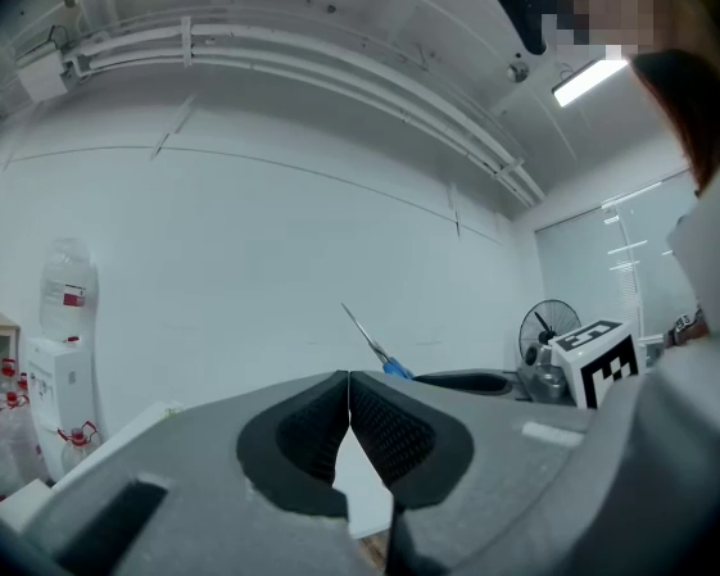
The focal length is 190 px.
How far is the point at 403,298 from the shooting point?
1386mm

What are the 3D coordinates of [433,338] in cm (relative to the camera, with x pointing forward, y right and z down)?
(146.1, 57.4, 39.5)

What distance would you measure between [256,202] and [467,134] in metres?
2.00

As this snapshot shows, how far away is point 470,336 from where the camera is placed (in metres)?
1.68

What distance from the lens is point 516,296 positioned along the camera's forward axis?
7.446 ft

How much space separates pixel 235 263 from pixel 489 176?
371.3cm

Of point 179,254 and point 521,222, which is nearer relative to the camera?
point 179,254

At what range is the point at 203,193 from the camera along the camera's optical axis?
88.0 cm

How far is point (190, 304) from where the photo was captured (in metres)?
0.80

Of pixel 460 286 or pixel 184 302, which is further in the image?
pixel 460 286

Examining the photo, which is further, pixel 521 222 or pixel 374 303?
pixel 521 222

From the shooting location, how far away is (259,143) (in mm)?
1072

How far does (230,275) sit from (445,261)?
1.66m

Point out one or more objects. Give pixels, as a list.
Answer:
- scissors (371, 344)

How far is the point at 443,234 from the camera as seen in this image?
1713mm

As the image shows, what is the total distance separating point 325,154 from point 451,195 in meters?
1.42

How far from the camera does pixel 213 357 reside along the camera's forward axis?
0.82 meters

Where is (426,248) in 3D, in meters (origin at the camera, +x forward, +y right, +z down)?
(1.576, 0.566, -0.333)
